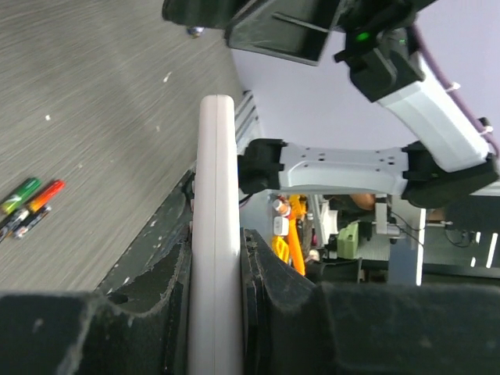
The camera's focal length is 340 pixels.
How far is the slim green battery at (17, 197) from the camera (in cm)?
29.8
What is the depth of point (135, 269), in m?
0.462
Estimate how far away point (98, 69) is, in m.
0.408
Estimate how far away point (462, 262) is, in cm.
437.2
